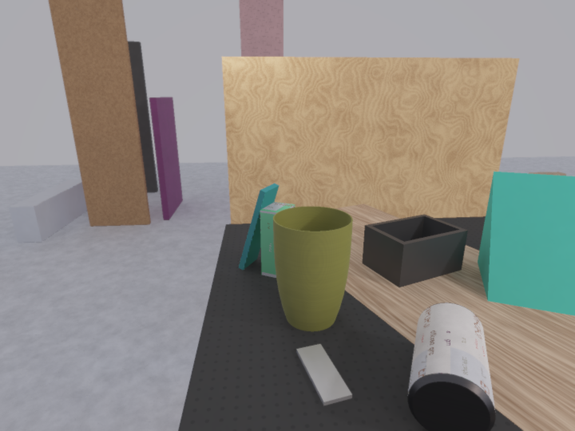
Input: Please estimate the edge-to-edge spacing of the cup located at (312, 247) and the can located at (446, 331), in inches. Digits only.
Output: 3.5
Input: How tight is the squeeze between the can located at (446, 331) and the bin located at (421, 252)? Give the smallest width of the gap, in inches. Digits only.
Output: 5.3
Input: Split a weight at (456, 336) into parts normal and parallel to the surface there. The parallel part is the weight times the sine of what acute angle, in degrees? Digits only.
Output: 3
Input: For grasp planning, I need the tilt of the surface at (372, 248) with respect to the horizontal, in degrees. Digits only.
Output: 90
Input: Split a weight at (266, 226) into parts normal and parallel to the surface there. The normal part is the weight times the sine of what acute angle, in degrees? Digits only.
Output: 0
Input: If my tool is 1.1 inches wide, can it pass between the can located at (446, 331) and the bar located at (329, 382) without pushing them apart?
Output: Yes
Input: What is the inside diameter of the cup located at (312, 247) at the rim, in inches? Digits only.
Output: 3.6
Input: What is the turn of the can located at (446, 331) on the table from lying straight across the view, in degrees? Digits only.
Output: 67
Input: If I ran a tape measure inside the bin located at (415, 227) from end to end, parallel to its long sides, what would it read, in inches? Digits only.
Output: 4.6
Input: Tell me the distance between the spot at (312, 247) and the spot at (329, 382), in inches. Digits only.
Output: 5.4
